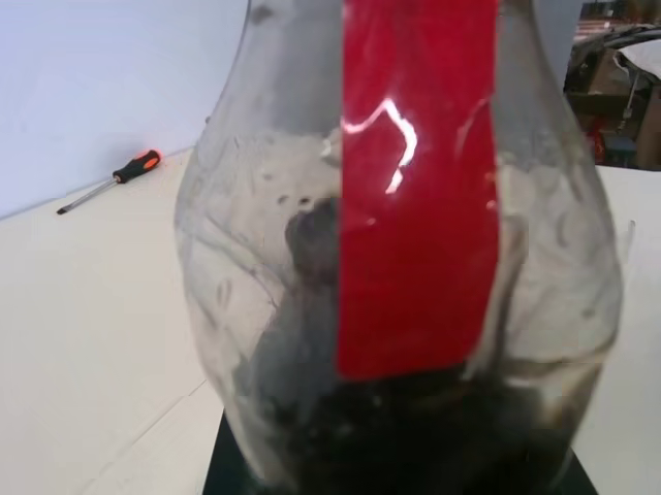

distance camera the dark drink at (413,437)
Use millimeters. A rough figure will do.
70 millimetres
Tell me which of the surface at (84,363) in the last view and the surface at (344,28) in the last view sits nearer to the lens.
the surface at (344,28) in the last view
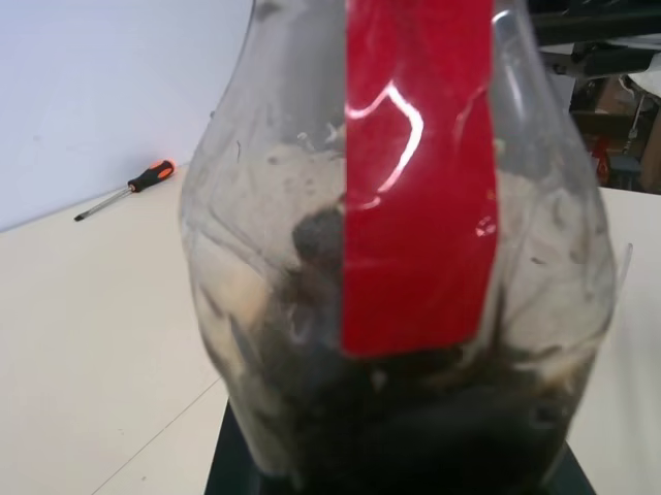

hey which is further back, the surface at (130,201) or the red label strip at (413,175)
the surface at (130,201)
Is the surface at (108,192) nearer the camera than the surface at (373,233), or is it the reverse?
the surface at (373,233)
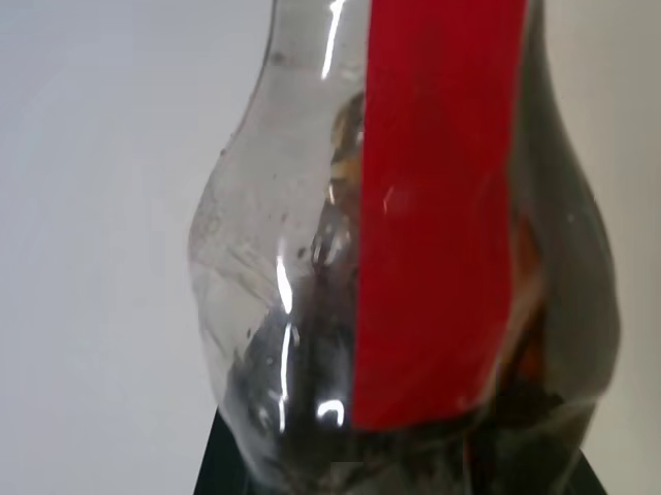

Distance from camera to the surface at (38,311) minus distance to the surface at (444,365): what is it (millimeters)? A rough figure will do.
209 millimetres
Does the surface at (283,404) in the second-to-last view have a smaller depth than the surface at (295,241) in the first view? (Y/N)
Y
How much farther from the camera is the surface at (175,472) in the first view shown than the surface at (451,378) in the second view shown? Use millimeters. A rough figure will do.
138 millimetres
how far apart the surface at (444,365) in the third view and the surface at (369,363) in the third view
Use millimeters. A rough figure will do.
17 millimetres
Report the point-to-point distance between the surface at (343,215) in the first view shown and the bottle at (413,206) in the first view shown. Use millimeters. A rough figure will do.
14 millimetres
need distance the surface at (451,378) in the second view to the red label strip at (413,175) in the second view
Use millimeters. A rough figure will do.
38 millimetres
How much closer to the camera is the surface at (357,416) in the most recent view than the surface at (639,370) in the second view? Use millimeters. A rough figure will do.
200 millimetres
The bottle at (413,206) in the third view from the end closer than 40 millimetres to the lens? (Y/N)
N
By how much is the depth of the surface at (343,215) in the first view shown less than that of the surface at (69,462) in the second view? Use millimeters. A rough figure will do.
151 millimetres
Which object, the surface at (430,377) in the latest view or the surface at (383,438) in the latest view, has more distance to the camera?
the surface at (430,377) in the latest view
